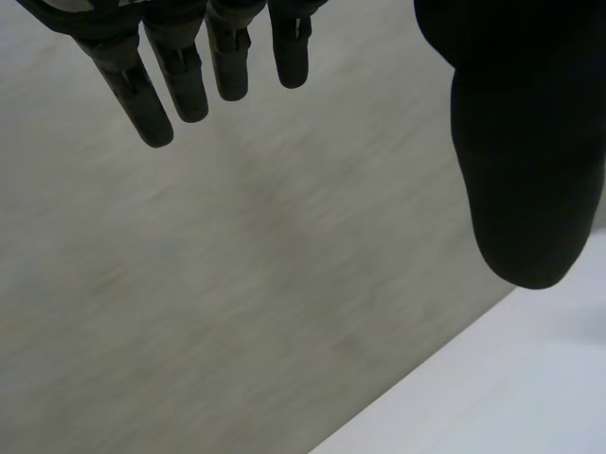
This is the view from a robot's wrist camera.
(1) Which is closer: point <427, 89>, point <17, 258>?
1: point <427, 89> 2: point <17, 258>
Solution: 2: point <17, 258>
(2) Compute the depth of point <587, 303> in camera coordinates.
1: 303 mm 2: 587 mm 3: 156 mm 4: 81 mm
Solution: 2: 587 mm
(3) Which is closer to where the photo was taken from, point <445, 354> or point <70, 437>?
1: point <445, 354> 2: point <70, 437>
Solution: 2: point <70, 437>
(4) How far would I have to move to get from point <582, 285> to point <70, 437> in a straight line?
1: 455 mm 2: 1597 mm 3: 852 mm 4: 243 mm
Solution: 3: 852 mm
